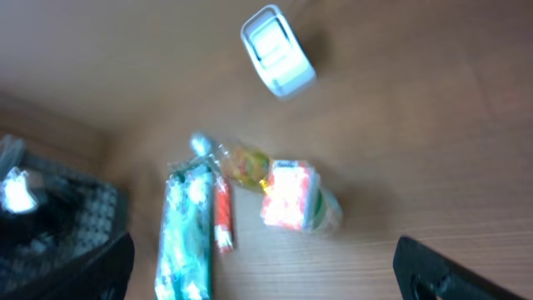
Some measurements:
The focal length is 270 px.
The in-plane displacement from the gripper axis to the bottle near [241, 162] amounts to 35 millimeters left and 114 millimeters down.
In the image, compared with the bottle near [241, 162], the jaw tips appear lower.
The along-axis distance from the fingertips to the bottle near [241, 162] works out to 286 millimeters.
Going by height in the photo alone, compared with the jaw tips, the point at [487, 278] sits lower.
